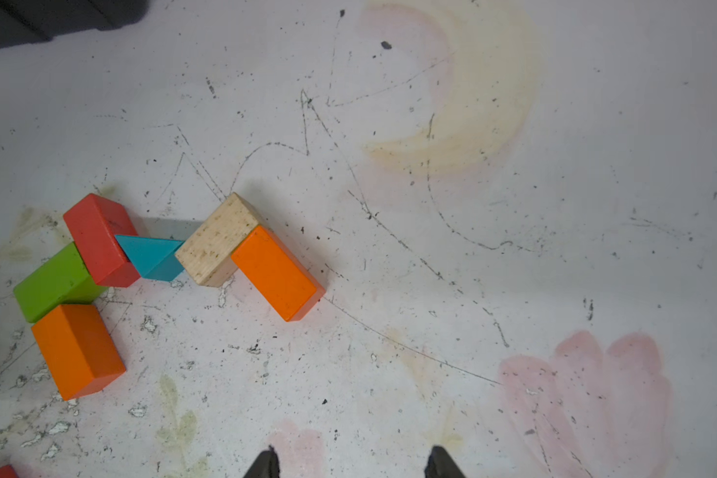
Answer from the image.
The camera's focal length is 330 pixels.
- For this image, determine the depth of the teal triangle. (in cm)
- ~23.5 cm
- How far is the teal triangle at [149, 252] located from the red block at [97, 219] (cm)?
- ~5.0 cm
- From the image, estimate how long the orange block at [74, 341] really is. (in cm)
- ~6.5 cm
